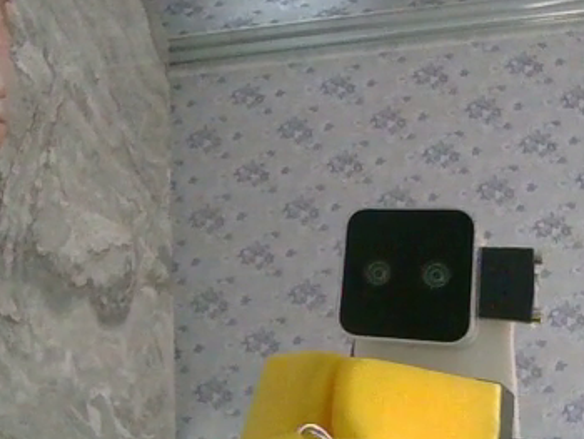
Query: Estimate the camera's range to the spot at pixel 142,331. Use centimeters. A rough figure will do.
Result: 69
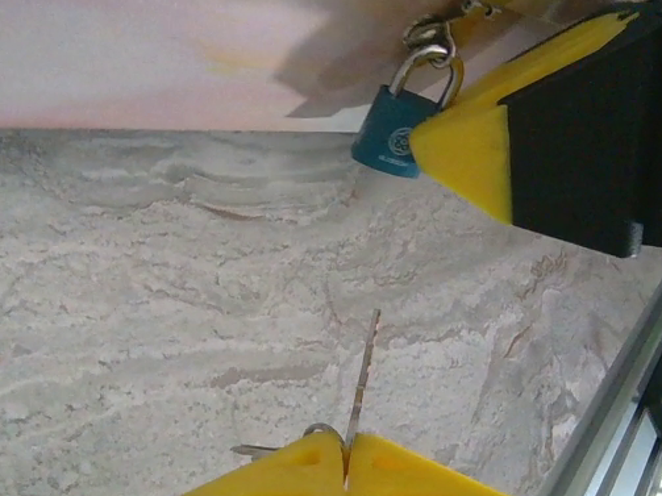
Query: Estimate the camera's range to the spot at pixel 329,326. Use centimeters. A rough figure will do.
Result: 20
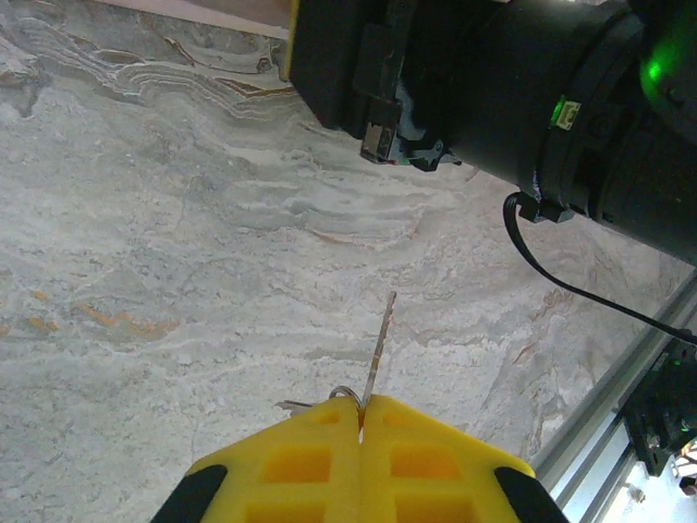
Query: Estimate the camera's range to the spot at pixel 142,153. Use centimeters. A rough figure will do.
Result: 17
